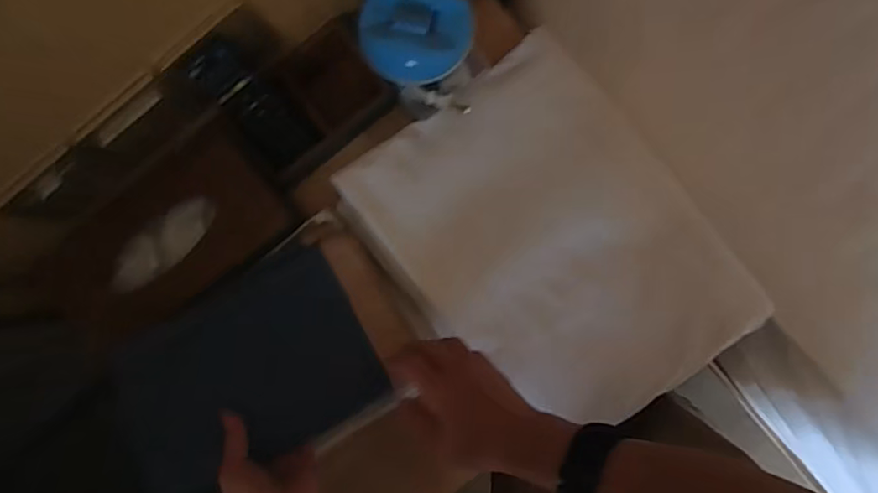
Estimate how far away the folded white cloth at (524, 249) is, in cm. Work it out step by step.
Opposite edges: (440, 112), (667, 391)
Actual size ≈ 35.1 cm
Apparent size = √((667 − 440)² + (391 − 112)²) = 360 px
Focal length ≈ 560 px
Distance = focal length × actual size / apparent size = 560 × 35.1 / 360 = 54.6 cm
